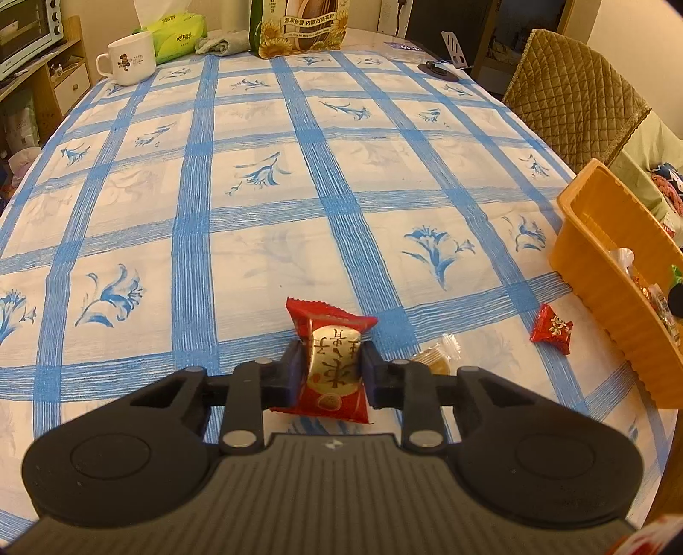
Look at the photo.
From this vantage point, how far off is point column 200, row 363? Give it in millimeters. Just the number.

164

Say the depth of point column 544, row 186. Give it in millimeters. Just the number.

322

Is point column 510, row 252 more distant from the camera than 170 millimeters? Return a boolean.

true

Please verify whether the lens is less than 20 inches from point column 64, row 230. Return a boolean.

true

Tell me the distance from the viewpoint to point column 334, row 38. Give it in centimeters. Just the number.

50.4

